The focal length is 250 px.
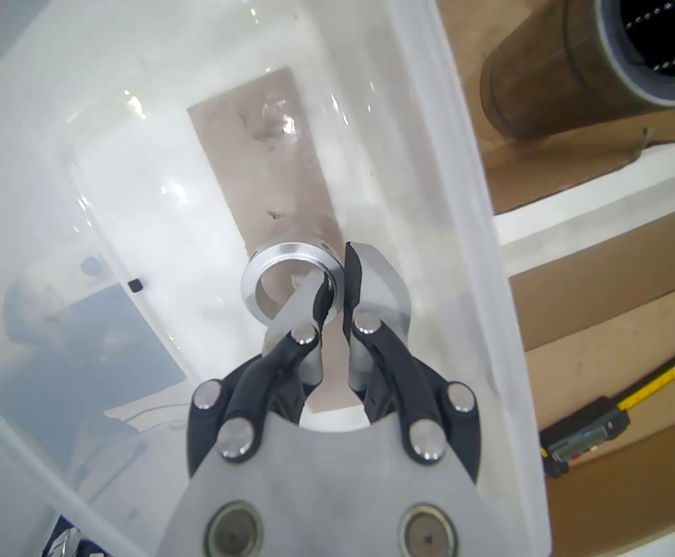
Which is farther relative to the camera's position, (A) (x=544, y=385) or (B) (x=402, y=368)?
(A) (x=544, y=385)

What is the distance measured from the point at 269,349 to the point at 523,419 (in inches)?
2.94

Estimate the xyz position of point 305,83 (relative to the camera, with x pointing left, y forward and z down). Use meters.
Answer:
(0.015, 0.124, -0.093)

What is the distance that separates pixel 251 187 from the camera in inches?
5.57

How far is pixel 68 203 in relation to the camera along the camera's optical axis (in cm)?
14.9

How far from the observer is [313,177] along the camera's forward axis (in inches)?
5.44

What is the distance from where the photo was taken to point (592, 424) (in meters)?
0.165

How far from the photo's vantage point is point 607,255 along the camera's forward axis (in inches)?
4.96

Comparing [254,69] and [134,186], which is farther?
[134,186]

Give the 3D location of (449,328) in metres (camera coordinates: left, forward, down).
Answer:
(-0.072, 0.160, 0.038)

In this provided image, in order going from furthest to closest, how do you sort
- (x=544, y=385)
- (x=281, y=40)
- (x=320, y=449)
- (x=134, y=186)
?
(x=544, y=385)
(x=134, y=186)
(x=281, y=40)
(x=320, y=449)

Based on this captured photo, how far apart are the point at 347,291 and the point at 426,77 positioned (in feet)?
0.269

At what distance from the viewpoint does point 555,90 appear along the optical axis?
0.080 m

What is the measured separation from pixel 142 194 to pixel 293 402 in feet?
0.490

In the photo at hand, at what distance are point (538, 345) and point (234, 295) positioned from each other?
0.523 ft

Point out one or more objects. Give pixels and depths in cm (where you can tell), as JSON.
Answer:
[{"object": "dark cylinder", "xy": [543, 89], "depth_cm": 8.4}, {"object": "clear bin", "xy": [436, 157]}, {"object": "metal ring", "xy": [286, 252]}]

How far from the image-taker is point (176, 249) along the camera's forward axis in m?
0.156

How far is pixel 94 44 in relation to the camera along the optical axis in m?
0.121
